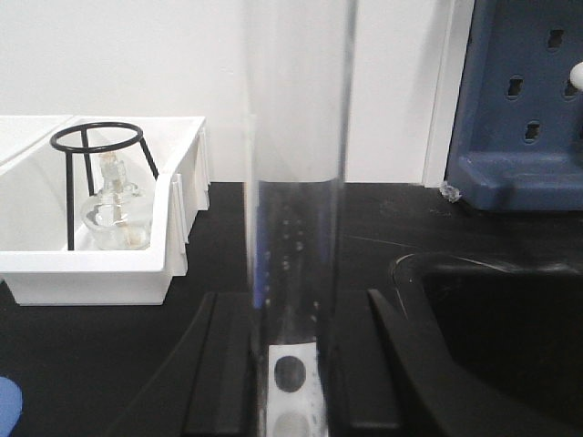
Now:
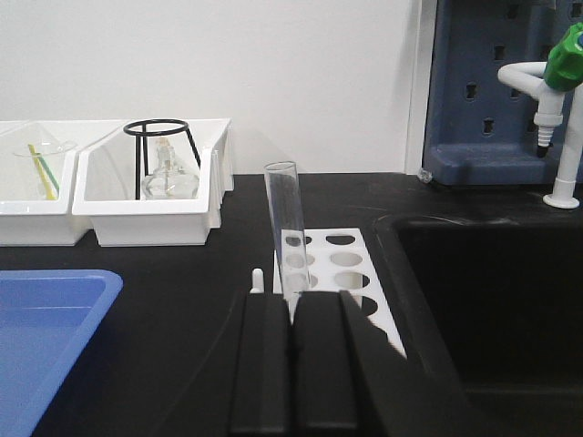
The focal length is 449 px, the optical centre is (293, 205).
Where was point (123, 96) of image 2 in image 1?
[67, 82]
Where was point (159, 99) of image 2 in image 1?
[114, 87]
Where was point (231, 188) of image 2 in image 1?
[206, 207]
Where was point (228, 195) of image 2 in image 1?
[201, 216]
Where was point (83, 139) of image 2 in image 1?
[13, 140]
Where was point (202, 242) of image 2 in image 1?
[159, 301]
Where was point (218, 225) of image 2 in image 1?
[182, 271]
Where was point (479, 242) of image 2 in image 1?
[527, 295]
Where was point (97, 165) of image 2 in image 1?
[12, 193]
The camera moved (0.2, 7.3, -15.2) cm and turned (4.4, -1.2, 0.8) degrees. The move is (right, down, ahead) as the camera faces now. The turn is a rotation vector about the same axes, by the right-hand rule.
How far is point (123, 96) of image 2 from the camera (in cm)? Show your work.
In image 1: (67, 82)
Lens distortion: small
With the camera's turn undone = (67, 82) rotated by (-4.4, 1.2, -0.8) degrees = (81, 122)
Disparity in x = 81 - 123 = -42 px
Pixels from centre = 81 - 293 = -212 px
Depth = (focal length * move right - pixels from centre * move ahead) / disparity = (449 * 0.2 - (-212) * (-15.2)) / (-42) = (89.8 - 3222.4) / (-42) = -3132.6 / (-42) = 74.6 cm
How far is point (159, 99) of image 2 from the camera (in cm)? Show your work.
In image 1: (114, 87)
Lens distortion: small
With the camera's turn undone = (114, 87) rotated by (-4.4, 1.2, -0.8) degrees = (126, 126)
Disparity in x = 126 - 159 = -33 px
Pixels from centre = 126 - 293 = -167 px
Depth = (focal length * move right - pixels from centre * move ahead) / disparity = (449 * 0.2 - (-167) * (-15.2)) / (-33) = (89.8 - 2538.4) / (-33) = -2448.6 / (-33) = 74.2 cm
